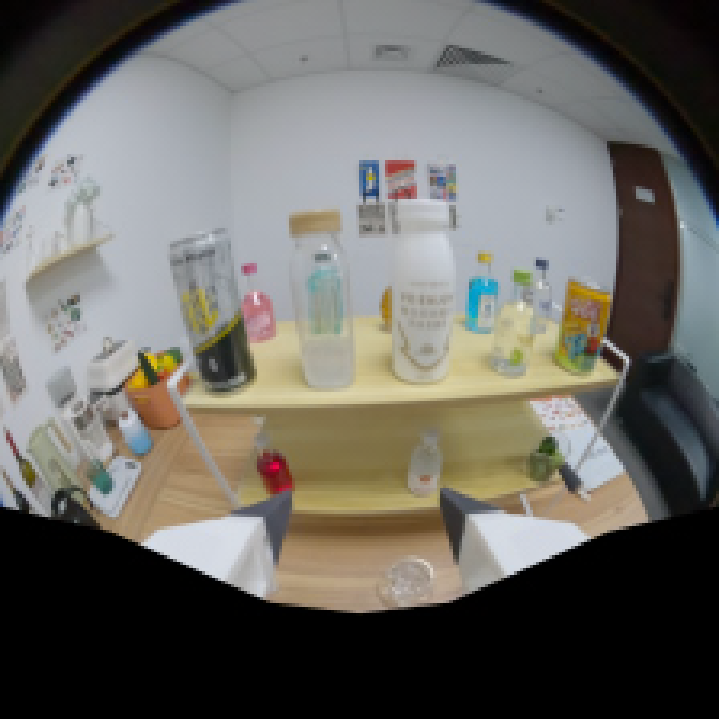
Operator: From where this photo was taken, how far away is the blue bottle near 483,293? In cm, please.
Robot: Looks like 30.0 centimetres.
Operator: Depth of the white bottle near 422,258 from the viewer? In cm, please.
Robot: That's 18.9 centimetres.
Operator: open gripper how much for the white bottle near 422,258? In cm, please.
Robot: That'd be about 4.7 centimetres.
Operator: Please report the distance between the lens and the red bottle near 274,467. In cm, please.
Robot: 30.0 centimetres.
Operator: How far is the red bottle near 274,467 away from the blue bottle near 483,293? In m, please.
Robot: Around 0.317 metres.
